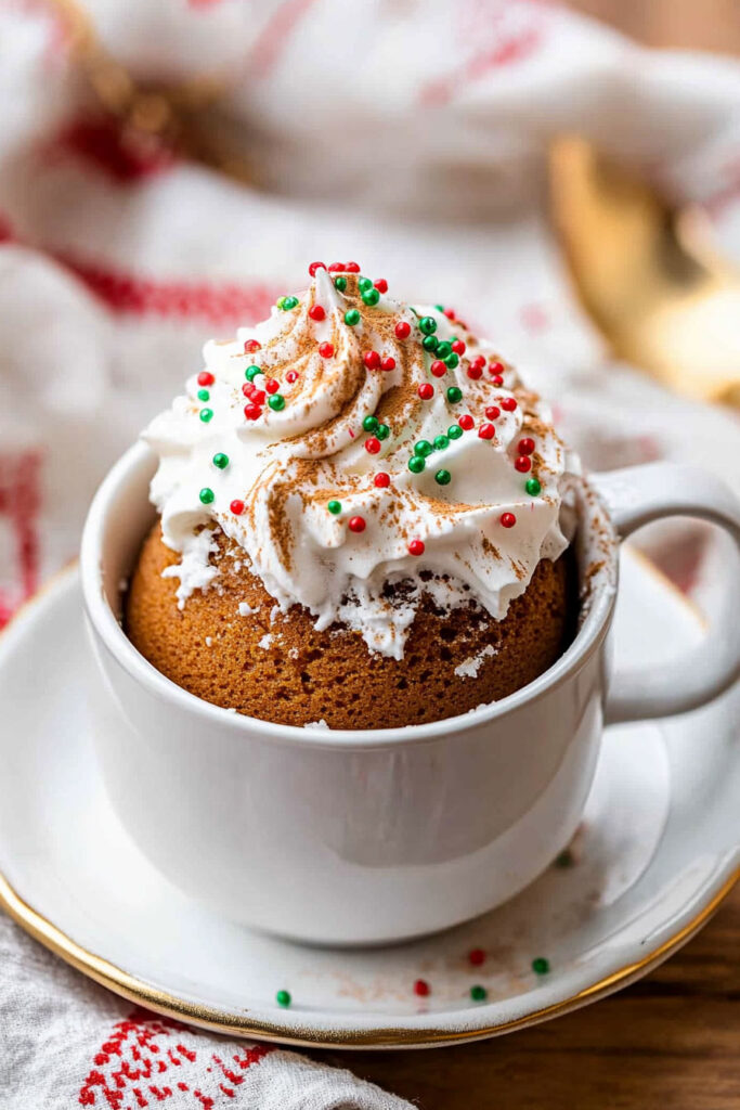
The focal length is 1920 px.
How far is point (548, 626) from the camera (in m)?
0.325
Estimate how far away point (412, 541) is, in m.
0.304
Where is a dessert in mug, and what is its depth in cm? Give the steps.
Pixel: (355, 518)
Endpoints: (238, 711), (468, 328)
Size in the image = sqrt((468 - 238)^2 + (711 - 328)^2) = 447 px
True size ≈ 7.4 cm
Depth = focal length * true size / size in the image = 1920 * 7.4 / 447 = 31.8 cm
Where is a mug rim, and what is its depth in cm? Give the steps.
Pixel: (320, 734)
Endpoints: (85, 609), (572, 676)
Size in the image = sqrt((572 - 85)^2 + (676 - 609)^2) = 492 px
True size ≈ 8.0 cm
Depth = focal length * true size / size in the image = 1920 * 8.0 / 492 = 31.2 cm
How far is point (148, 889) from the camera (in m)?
0.347
